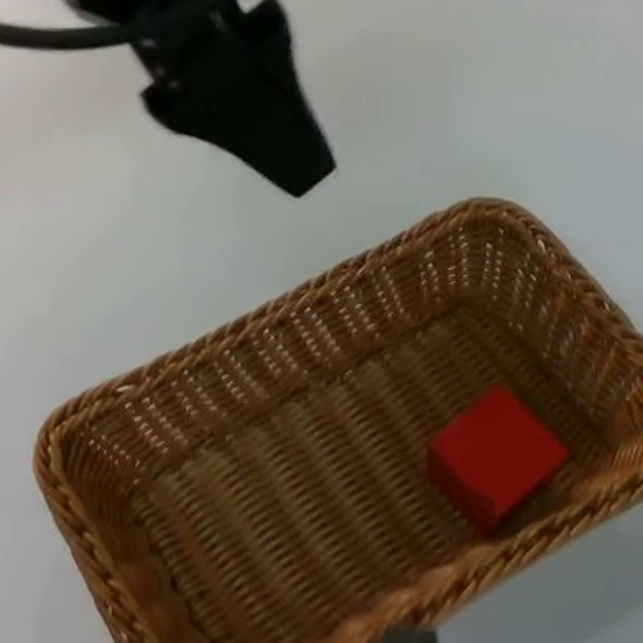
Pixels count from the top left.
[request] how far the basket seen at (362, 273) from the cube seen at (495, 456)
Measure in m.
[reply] 0.127 m.
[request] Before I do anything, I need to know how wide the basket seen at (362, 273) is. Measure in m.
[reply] 0.189 m.
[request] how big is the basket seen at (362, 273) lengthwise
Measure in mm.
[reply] 299 mm.
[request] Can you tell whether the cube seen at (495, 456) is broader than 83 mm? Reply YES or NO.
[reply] NO.
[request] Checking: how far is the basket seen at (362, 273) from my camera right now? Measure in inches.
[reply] 21.2 in.
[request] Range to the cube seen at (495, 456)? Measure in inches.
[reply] 19.2 in.
